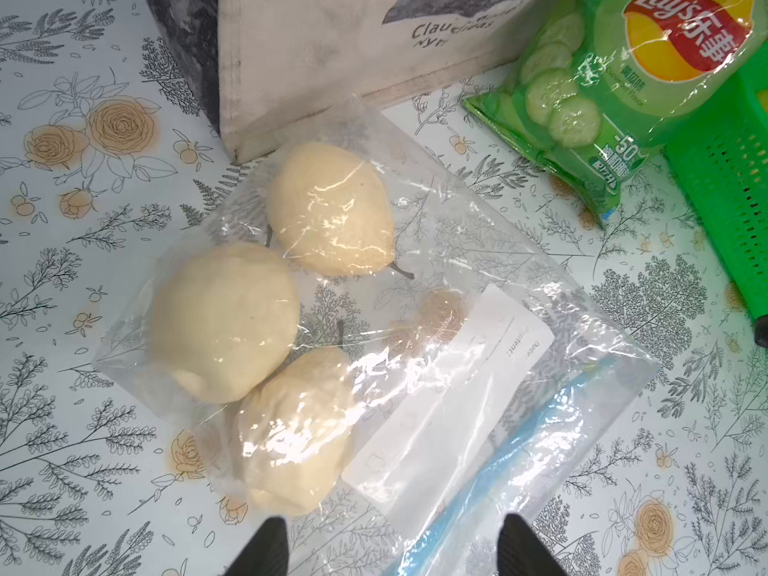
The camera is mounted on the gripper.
**Question:** Find: distance between gripper tips and the green crisp packet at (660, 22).
**Answer:** around 35.4 centimeters

